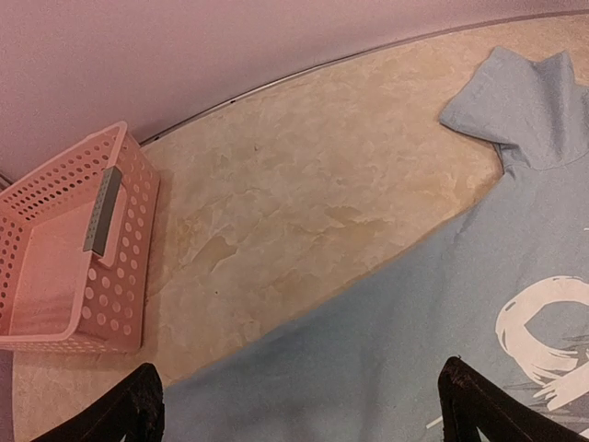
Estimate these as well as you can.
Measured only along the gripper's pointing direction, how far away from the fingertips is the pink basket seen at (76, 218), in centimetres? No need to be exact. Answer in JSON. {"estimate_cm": 26}
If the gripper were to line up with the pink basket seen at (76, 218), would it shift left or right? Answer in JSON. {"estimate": "left"}
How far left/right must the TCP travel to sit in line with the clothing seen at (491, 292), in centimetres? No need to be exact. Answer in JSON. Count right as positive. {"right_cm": 13}
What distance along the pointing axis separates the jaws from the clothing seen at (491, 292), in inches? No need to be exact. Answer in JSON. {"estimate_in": 3}
